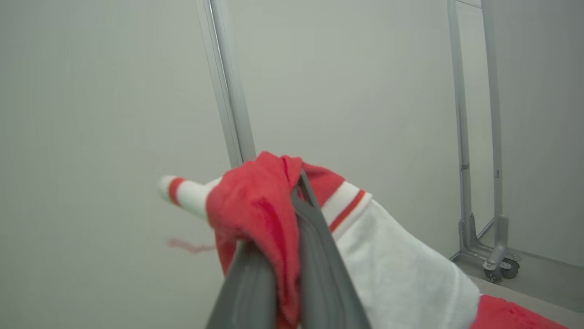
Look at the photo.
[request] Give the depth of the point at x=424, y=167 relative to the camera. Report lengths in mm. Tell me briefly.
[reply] Close to 871 millimeters.
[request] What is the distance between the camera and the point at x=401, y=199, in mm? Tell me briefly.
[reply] Its depth is about 836 millimeters.
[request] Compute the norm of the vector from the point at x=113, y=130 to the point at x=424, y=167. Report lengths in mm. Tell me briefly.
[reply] The distance is about 987 millimeters.
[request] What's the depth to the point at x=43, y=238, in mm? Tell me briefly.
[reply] Roughly 381 millimeters.
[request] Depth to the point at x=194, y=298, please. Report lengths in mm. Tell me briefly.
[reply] I'd estimate 505 millimeters.
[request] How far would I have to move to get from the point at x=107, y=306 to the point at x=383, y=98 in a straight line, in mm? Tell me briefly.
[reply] Just about 894 millimeters.
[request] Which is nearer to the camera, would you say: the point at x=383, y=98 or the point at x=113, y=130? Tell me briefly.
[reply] The point at x=113, y=130 is the nearer one.
